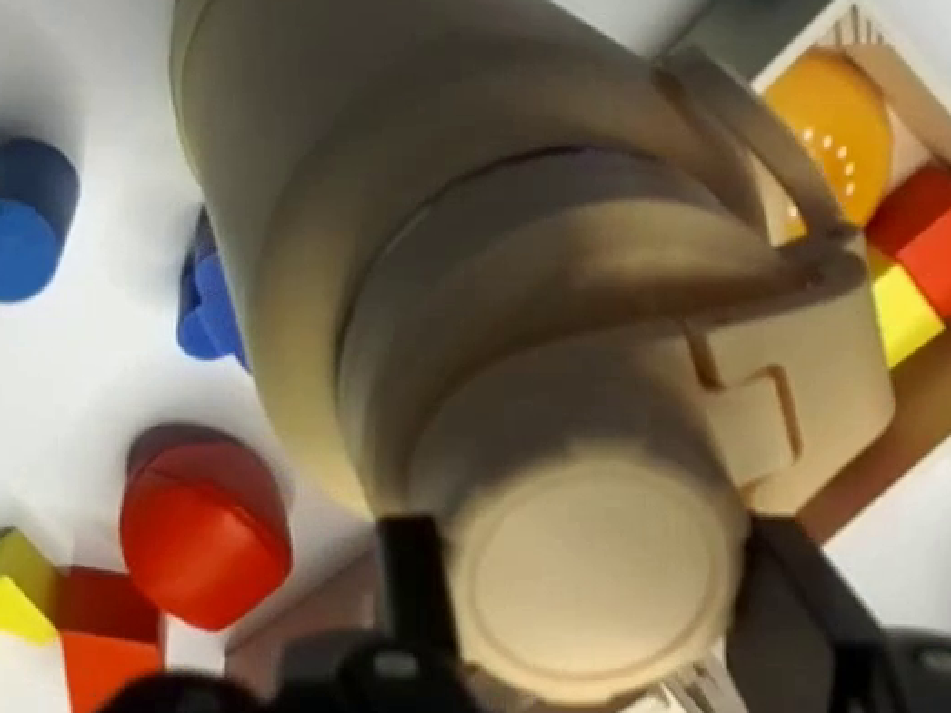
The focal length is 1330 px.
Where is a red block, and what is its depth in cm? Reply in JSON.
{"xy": [206, 533], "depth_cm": 41.9}
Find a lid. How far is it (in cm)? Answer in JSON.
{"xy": [593, 573], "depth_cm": 16.1}
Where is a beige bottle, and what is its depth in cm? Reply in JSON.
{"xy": [368, 102], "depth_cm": 21.9}
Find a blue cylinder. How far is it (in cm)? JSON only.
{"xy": [13, 222], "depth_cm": 35.3}
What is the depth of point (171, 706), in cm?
11.7
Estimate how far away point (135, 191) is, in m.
0.416
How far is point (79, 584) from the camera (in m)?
0.468
